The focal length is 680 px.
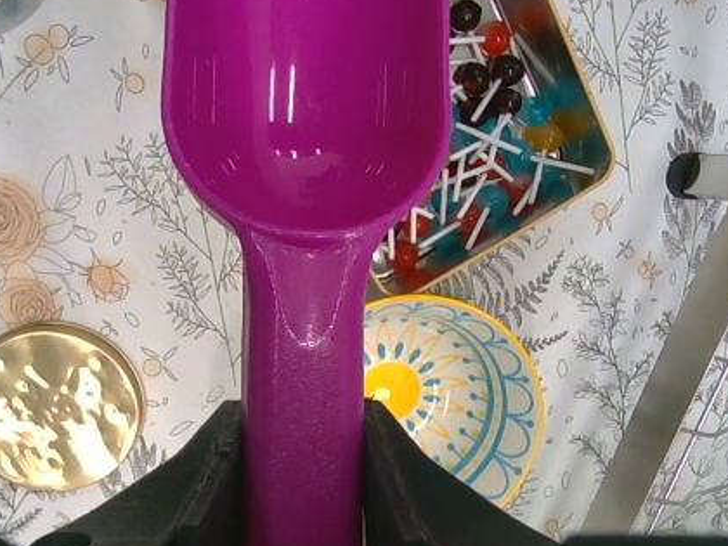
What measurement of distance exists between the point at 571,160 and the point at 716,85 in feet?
0.307

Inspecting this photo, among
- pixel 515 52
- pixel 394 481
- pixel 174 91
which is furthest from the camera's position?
pixel 515 52

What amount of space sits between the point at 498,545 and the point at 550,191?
0.889 ft

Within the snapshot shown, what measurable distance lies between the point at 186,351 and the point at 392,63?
210 mm

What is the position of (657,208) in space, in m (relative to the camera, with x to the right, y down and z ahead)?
(0.149, -0.032, 0.361)

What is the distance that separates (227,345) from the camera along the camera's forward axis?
1.082 ft

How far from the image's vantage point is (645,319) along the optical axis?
1.218ft

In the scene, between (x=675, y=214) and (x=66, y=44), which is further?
(x=675, y=214)

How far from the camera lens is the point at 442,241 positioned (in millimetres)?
325

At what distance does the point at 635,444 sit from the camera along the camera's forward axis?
31.6cm

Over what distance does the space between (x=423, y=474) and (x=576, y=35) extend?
0.290m

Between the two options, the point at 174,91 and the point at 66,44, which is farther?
the point at 66,44

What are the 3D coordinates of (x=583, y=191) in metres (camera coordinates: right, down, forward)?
(0.093, -0.034, 0.301)

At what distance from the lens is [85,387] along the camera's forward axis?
30.9cm

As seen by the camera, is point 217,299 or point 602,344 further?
point 602,344

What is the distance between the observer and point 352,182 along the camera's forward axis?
15.4 centimetres

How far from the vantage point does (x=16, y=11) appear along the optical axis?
281mm

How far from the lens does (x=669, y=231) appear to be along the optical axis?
365mm

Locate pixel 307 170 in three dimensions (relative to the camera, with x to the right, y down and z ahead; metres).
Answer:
(-0.013, -0.023, 0.159)

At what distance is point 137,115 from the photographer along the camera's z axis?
0.996 feet

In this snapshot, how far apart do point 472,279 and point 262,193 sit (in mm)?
220

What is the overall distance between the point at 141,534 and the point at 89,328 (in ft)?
0.868

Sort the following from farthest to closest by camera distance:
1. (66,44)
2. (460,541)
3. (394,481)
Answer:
1. (66,44)
2. (394,481)
3. (460,541)
